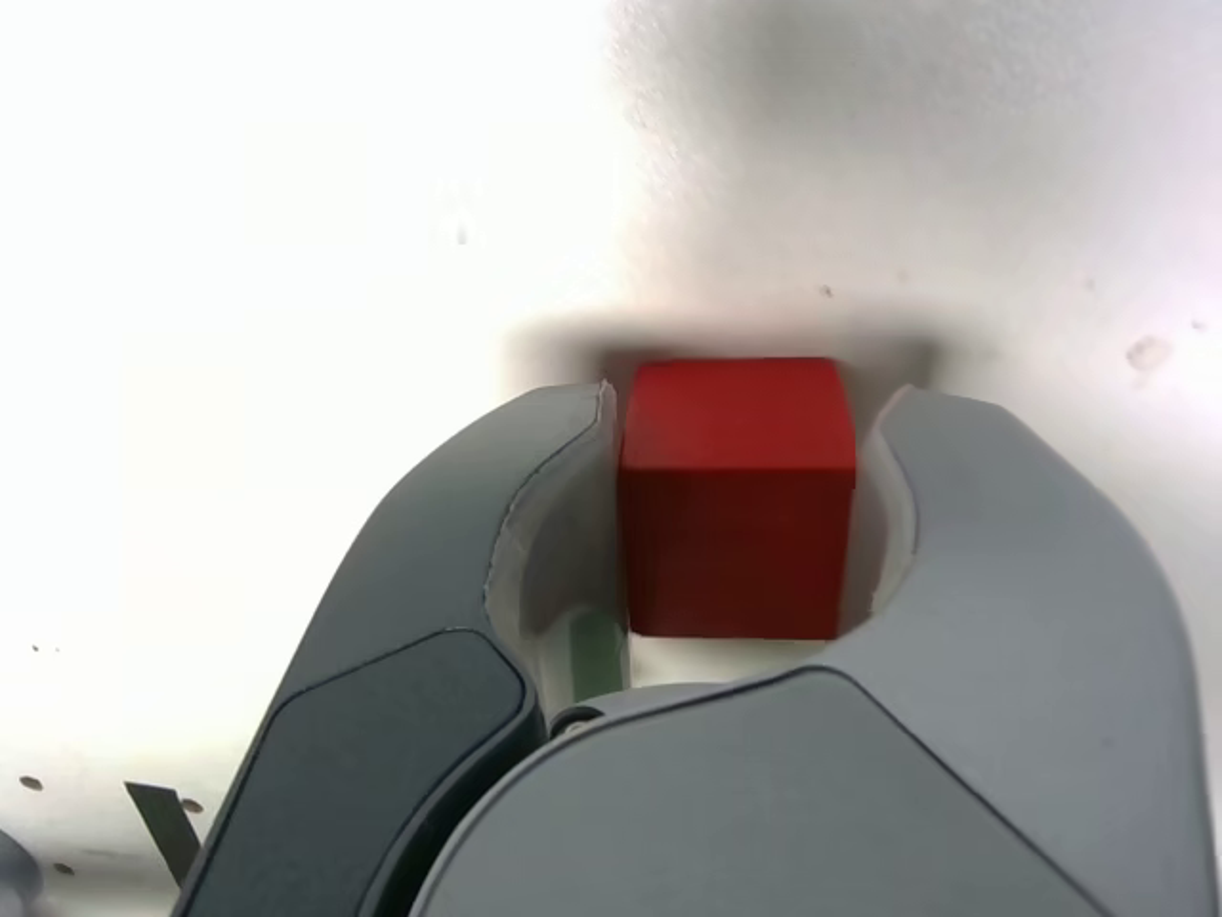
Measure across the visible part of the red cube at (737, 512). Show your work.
Physical span ~ 5.4 cm
Edges: (737, 360), (737, 637)
Apparent span = 637 - 360 = 277 px
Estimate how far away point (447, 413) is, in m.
0.17
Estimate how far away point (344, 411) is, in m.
0.17
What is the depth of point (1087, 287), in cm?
13.6
